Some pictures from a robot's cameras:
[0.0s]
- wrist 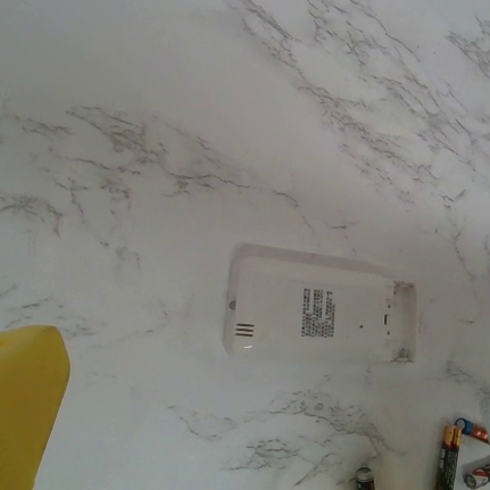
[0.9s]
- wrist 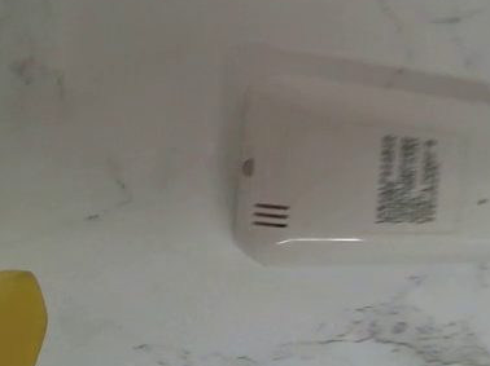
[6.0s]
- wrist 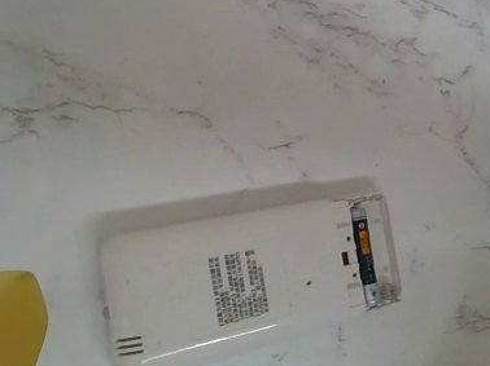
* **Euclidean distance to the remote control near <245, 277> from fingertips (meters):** 0.10
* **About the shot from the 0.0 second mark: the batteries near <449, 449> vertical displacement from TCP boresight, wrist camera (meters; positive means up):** -0.20
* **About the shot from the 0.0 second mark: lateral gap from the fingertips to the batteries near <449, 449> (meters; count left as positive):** -0.10
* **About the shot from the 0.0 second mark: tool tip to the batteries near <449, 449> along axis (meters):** 0.11
